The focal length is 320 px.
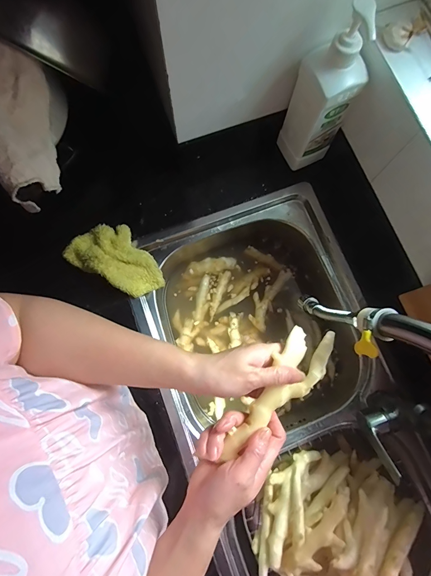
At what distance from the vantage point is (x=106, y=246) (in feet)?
1.856

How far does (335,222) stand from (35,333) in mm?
614

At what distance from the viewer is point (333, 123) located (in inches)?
20.30

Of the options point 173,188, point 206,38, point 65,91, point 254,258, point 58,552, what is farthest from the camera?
point 254,258

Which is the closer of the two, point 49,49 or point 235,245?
point 49,49

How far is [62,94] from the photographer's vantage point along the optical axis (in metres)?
0.513

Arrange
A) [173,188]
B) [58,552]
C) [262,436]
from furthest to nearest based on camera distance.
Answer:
[173,188]
[262,436]
[58,552]

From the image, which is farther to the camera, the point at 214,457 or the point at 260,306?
the point at 260,306

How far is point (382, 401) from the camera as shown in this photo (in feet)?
1.742

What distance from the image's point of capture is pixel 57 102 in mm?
511

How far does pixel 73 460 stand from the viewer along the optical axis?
26.8 cm

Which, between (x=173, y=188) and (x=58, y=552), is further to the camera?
(x=173, y=188)

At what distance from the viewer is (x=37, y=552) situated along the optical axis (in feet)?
0.691

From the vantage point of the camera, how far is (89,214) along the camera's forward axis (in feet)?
2.591

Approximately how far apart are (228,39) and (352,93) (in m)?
0.192

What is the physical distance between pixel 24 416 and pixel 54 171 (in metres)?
0.333

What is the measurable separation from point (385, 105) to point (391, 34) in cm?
17.1

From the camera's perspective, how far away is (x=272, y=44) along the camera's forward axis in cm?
43.6

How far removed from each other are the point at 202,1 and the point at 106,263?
1.267 feet

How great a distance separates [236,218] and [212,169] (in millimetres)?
116

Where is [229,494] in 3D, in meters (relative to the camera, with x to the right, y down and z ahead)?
(0.014, 0.206, 0.320)

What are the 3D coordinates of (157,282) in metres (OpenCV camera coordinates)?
(-0.110, -0.011, 0.601)

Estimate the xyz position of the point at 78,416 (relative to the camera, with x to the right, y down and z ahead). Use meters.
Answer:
(-0.126, 0.117, 0.293)
